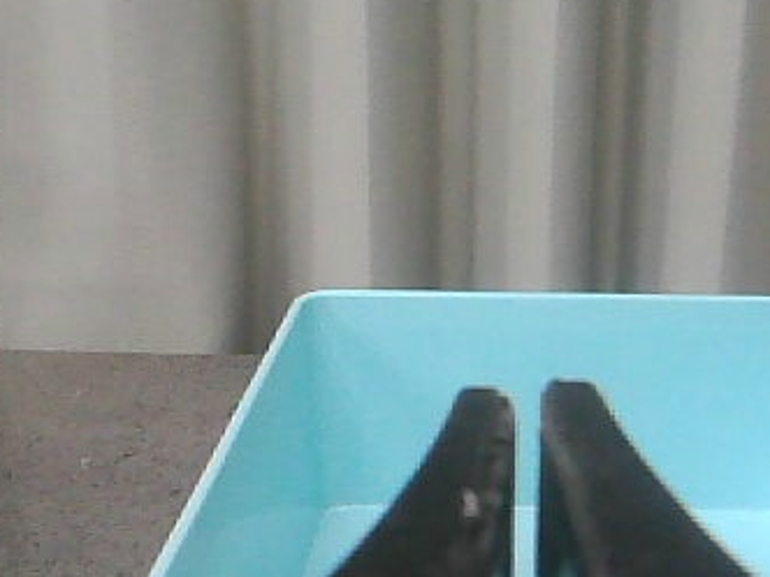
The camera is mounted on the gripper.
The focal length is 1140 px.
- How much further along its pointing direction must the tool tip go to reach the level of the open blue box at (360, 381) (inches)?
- 13.5 in
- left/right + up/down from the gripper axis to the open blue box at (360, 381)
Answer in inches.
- 2.6 in left / 7.0 in down
